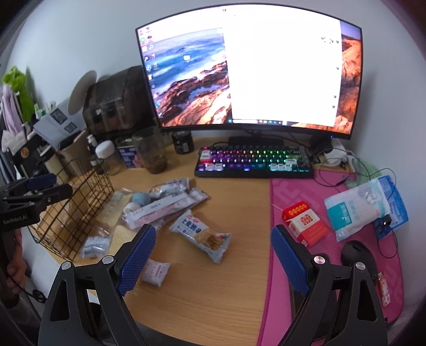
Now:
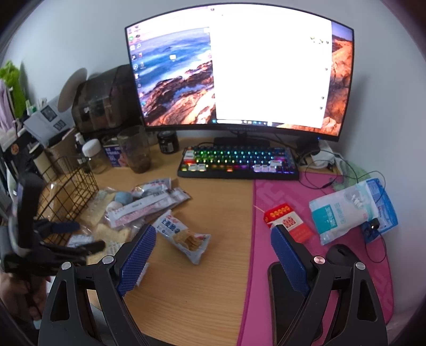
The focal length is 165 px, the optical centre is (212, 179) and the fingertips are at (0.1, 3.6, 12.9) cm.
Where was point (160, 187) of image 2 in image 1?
[178, 187]
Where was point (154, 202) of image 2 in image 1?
[173, 202]
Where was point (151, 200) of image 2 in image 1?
[170, 200]
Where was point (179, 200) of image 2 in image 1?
[198, 200]
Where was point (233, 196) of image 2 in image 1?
[251, 194]
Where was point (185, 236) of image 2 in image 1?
[207, 235]
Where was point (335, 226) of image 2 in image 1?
[349, 223]
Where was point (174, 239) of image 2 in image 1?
[195, 238]
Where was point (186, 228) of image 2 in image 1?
[207, 228]
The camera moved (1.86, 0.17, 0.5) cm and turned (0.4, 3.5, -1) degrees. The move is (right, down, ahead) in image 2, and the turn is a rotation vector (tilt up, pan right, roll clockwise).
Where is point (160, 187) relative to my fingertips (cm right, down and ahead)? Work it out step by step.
In image 1: (178, 187)
Lens distortion: small
Corrected for the turn = (178, 187) rotated by (-0.4, -3.5, 1) degrees = (167, 188)
Shift in x = 167 - 160 = 7 px, too small to triangulate
Depth by eye ≈ 36.0 cm
Right of the camera ≈ -11.8 cm
Down from the camera ≈ 1.9 cm
From the fingertips = (right, down, depth) - fingertips = (-11.8, 1.9, 36.0) - (0.1, 3.6, 12.9) = (-11.9, -1.7, 23.1) cm
Between the fingers? no
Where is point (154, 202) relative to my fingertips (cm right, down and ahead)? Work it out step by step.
In image 1: (173, 202)
Lens distortion: small
Corrected for the turn = (173, 202) rotated by (-0.4, -3.5, 1) degrees = (162, 203)
Shift in x = 162 - 154 = 8 px, too small to triangulate
Depth by eye ≈ 32.6 cm
Right of the camera ≈ -12.1 cm
Down from the camera ≈ 4.9 cm
From the fingertips = (right, down, depth) - fingertips = (-12.1, 4.9, 32.6) - (0.1, 3.6, 12.9) = (-12.2, 1.3, 19.7) cm
Between the fingers? no
